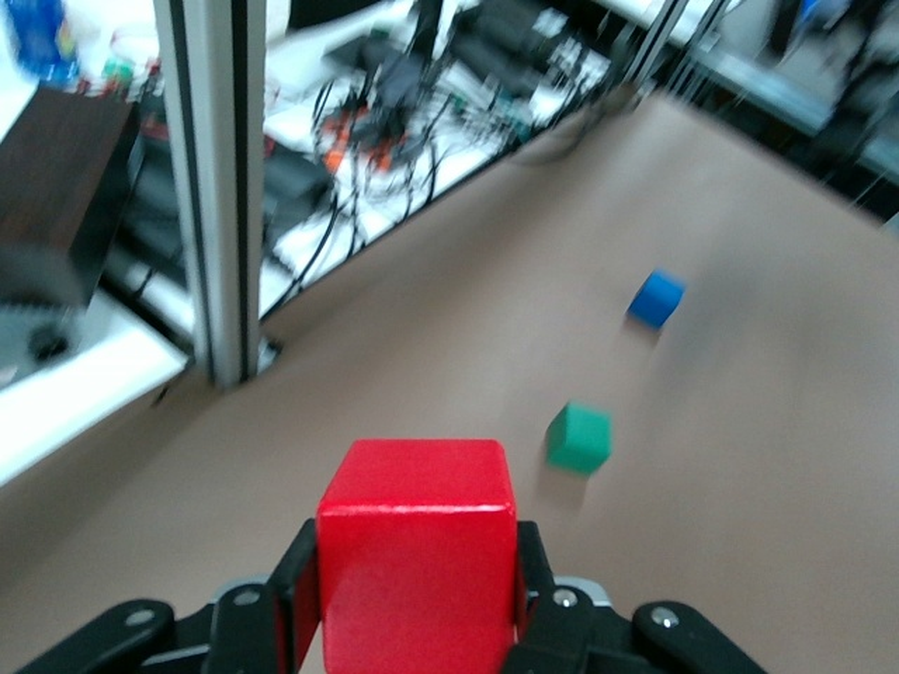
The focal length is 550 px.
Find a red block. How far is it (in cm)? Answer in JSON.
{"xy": [416, 513], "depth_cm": 12.8}
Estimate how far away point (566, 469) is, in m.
0.57
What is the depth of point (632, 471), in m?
0.60
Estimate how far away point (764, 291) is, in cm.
92.2
